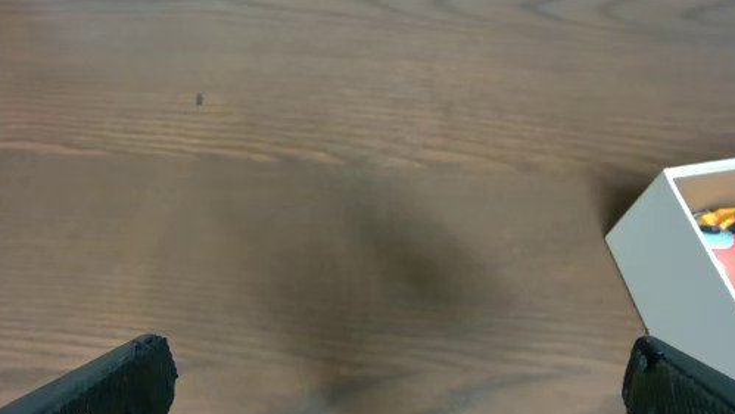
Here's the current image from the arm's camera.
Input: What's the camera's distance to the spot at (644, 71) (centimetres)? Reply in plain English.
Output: Estimated at 50.1 centimetres.
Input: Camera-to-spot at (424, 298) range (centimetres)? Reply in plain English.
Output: Around 37.2 centimetres.
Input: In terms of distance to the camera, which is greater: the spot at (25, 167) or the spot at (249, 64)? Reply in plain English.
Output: The spot at (249, 64), it's more distant.
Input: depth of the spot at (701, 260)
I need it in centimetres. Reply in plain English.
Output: 28.7 centimetres from the camera.
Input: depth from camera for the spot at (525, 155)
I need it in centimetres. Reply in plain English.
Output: Close to 44.3 centimetres.
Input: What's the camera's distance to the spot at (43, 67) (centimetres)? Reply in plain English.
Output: Roughly 51.0 centimetres.
